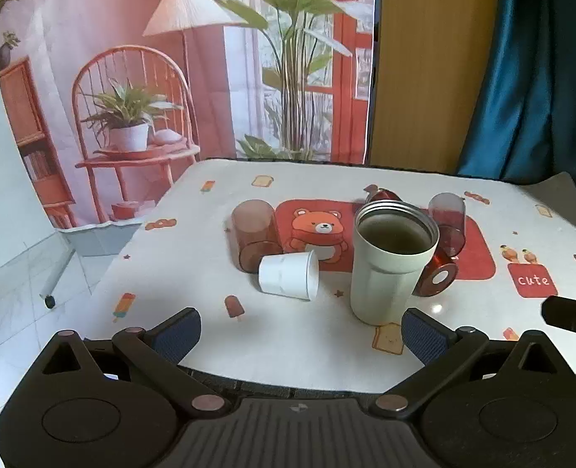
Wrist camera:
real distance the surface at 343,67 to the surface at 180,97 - 451 mm
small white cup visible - yes
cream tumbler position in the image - 389,263
